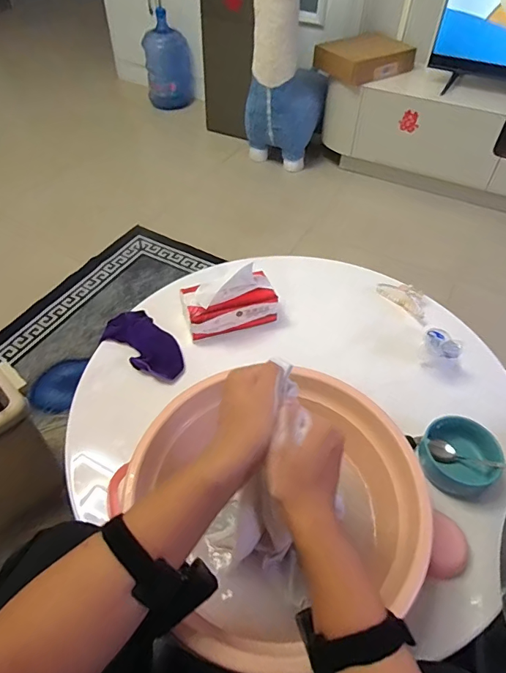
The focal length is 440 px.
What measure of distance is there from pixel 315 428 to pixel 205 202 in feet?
6.54

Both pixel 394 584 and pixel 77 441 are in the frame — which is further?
pixel 77 441

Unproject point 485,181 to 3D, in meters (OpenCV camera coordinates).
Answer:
(0.984, -0.654, 1.833)

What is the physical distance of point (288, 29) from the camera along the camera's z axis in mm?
1652

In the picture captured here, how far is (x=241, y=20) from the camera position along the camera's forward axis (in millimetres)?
1951

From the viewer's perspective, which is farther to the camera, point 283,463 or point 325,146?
point 325,146

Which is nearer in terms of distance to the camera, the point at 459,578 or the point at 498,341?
the point at 459,578

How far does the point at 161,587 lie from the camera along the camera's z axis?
389mm

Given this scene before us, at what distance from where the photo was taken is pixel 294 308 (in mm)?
909

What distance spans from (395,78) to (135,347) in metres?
1.73

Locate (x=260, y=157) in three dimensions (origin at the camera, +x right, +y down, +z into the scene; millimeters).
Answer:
(37, -905, 2197)

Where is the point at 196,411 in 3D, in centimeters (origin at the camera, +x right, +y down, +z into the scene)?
(-8.2, 10.9, 63.6)

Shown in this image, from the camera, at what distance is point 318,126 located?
2136 millimetres

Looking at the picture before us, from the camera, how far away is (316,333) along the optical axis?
886 millimetres

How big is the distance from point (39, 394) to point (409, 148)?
1.75 meters

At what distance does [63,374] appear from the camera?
1275 mm

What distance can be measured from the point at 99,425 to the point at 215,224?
5.077 feet

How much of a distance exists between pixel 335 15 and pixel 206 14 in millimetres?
625

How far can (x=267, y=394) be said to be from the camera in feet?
1.39

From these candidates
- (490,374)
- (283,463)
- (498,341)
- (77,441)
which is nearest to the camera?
(283,463)

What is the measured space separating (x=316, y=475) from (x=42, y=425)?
0.97m

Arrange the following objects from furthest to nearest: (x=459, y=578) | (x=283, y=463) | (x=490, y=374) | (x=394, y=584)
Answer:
(x=490, y=374) → (x=459, y=578) → (x=394, y=584) → (x=283, y=463)

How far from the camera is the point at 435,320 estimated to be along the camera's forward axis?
2.990 feet
